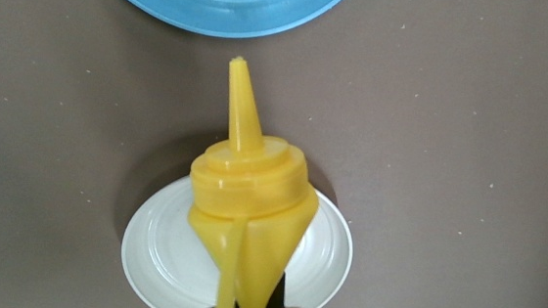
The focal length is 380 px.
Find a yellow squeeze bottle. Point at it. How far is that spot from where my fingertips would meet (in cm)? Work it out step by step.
Where the fingertips would meet: at (266, 292), depth ≈ 16.4 cm
Yellow squeeze bottle: at (251, 177), depth ≈ 12.1 cm
Forward = object depth − fingertip depth = 12.1 − 16.4 = -4.3 cm
Right of the fingertips ≈ -0.2 cm
Down from the fingertips ≈ -5.3 cm
Distance = √(forward² + right² + down²) = √((-4.3)² + (-0.2)² + (-5.3)²) = 6.8 cm
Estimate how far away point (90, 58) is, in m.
0.258
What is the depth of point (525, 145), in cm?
33.1
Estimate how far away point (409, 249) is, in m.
0.382
